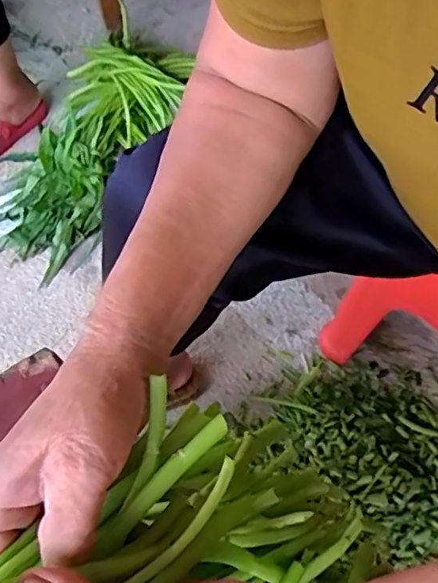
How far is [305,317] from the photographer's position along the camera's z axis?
84.4 centimetres

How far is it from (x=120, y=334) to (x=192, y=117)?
15.1 cm

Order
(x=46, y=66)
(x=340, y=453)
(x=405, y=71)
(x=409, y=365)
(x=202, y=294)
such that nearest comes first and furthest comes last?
(x=405, y=71) → (x=202, y=294) → (x=340, y=453) → (x=409, y=365) → (x=46, y=66)

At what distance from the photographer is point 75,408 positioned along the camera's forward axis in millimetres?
239

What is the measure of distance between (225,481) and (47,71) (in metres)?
1.211

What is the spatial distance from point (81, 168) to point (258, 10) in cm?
73.7

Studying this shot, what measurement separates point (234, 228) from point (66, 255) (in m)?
0.672

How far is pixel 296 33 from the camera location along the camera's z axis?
0.295m

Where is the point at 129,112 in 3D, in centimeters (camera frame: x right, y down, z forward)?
(-16.2, -32.5, 101.5)

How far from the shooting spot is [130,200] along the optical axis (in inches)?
16.60

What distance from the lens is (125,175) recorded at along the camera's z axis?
16.27 inches

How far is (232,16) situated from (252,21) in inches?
0.48

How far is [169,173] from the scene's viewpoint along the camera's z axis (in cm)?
32.6

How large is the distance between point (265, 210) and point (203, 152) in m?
0.053

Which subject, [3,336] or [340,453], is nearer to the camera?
[340,453]

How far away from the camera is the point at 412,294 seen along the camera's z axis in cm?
57.9

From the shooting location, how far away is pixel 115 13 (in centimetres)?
117.0

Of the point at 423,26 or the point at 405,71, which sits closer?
the point at 423,26

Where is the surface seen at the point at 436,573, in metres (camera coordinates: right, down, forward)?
(0.089, 0.117, 0.222)

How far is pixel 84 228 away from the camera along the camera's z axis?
962mm

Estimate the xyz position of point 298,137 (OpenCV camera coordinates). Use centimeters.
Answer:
(5.0, -9.6, 34.5)

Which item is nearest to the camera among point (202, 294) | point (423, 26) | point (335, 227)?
point (423, 26)

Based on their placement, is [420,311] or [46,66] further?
[46,66]
